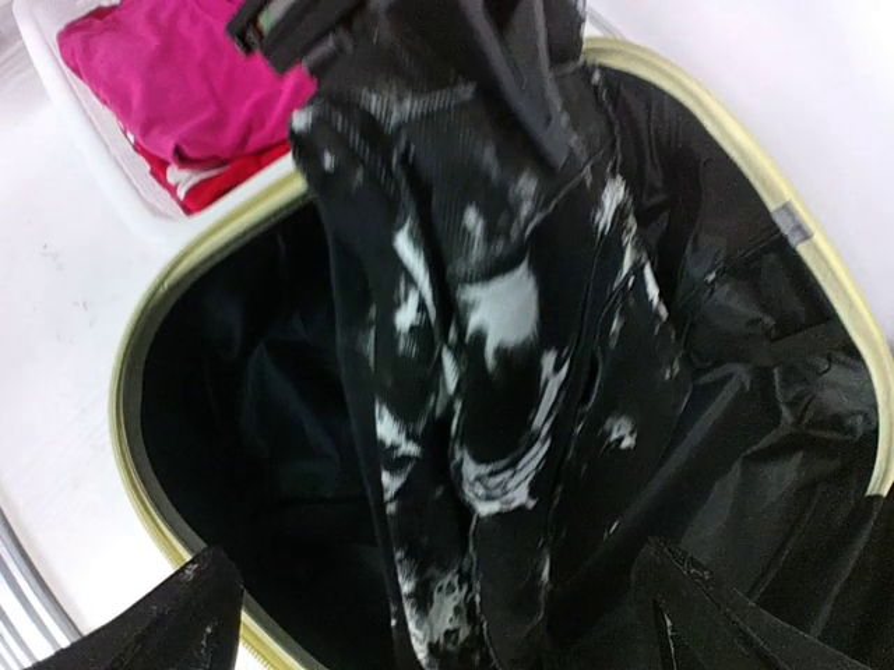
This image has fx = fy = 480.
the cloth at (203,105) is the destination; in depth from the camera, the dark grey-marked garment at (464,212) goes farther
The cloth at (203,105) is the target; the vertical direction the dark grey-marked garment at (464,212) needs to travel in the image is up.
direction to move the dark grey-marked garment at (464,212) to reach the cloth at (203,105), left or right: left
